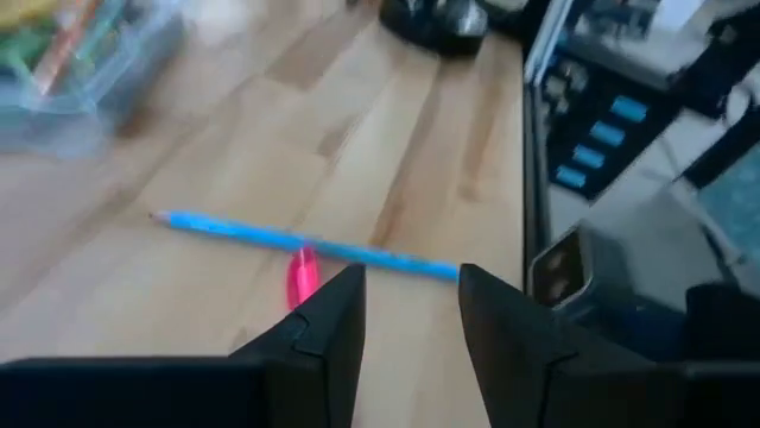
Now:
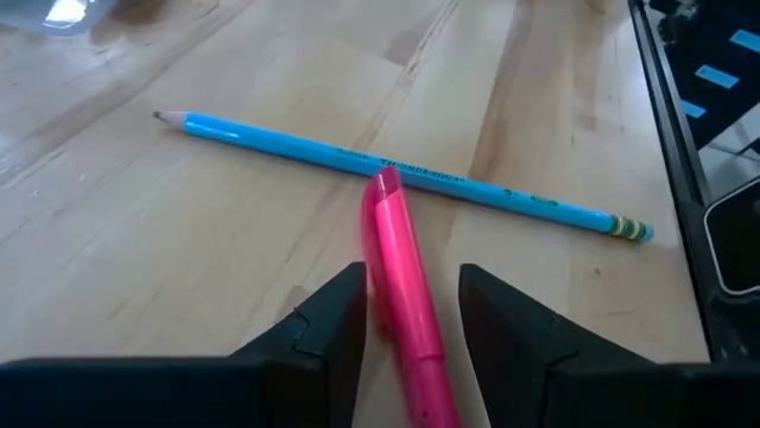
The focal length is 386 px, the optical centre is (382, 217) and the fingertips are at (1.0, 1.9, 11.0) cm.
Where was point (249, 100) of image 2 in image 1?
[213, 196]
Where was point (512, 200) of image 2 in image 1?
[397, 263]
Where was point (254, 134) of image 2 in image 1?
[215, 225]
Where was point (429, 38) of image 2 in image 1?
[349, 136]
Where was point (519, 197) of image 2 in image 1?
[402, 260]
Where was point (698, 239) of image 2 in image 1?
[529, 287]
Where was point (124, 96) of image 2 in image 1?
[125, 201]
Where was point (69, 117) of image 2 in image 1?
[88, 219]
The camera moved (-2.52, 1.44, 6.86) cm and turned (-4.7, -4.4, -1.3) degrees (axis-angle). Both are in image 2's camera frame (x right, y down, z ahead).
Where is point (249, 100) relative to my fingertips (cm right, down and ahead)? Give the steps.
Same point in image 1: (213, 196)
Lens distortion: small
With the camera's turn undone = (213, 196) rotated by (4.7, 4.4, 1.3) degrees = (247, 162)
Disparity in y = 162 - 100 = 62 px
Pixels from centre = 162 - 217 = -55 px
Depth = (focal length · move down - pixels from centre · move ahead) / disparity = (386 · 1.44 - (-55) · 6.86) / 62 = (555.84 - (-377.3)) / 62 = 933.14 / 62 = 15.1 cm
Right of the camera = (x - centre x) · depth / focal length = (249 - 382) · 15.1 / 386 = -5.2 cm
Down from the camera = (y - centre y) · depth / focal length = (100 - 217) · 15.1 / 386 = -4.6 cm
Offset = (right, down, depth) - fingertips = (-5.2, -4.6, 15.1) - (1.0, 1.9, 11.0) = (-6.2, -6.5, 4.1) cm
If I closed now, would that point be between the fingertips? no
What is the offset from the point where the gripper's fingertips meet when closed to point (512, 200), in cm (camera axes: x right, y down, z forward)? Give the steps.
Same point in image 1: (397, 263)
Lens distortion: small
With the camera's turn undone = (397, 263) rotated by (4.7, 4.4, 1.3) degrees = (426, 232)
Disparity in x = 426 - 512 = -86 px
Pixels from centre = 426 - 382 = 44 px
Depth = (focal length · move right - pixels from centre · move ahead) / disparity = (386 · (-2.52) - 44 · 6.86) / (-86) = (-972.72 - 301.84) / (-86) = -1274.56 / (-86) = 14.8 cm
Right of the camera = (x - centre x) · depth / focal length = (512 - 382) · 14.8 / 386 = 5.0 cm
Down from the camera = (y - centre y) · depth / focal length = (200 - 217) · 14.8 / 386 = -0.7 cm
Offset = (right, down, depth) - fingertips = (5.0, -0.7, 14.8) - (1.0, 1.9, 11.0) = (4.0, -2.6, 3.8) cm
If I closed now, would that point be between the fingertips? no
